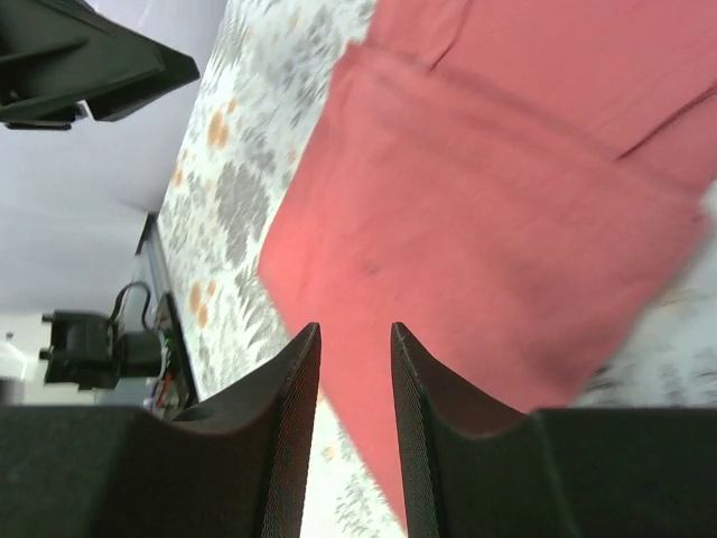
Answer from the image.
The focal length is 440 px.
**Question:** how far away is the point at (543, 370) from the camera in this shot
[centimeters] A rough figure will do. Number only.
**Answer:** 19

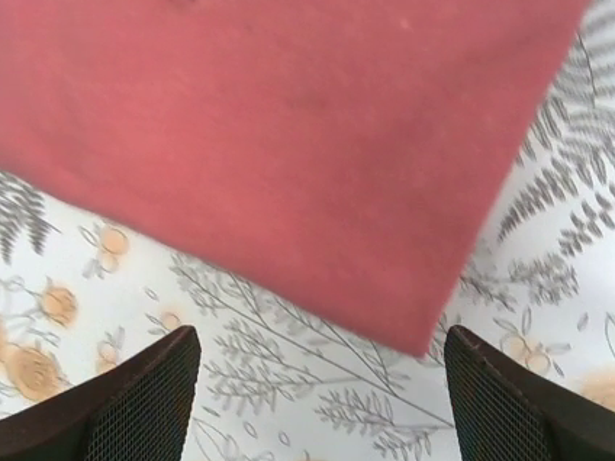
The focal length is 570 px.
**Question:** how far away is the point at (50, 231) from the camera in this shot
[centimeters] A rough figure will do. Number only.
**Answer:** 26

